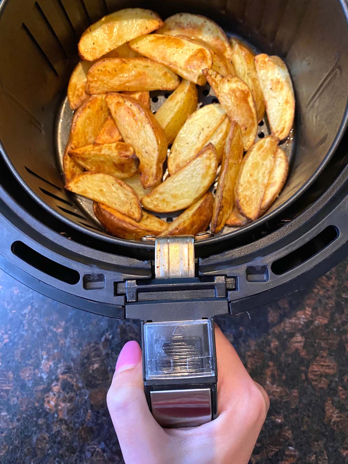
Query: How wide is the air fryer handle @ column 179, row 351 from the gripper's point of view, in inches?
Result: It's about 1.6 in across.
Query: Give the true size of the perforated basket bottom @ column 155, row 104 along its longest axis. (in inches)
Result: My estimate is 8.1 in.
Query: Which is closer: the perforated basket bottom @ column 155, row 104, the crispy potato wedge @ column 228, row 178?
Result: The crispy potato wedge sits closer.
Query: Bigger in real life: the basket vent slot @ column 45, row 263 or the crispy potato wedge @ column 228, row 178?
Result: That's the crispy potato wedge.
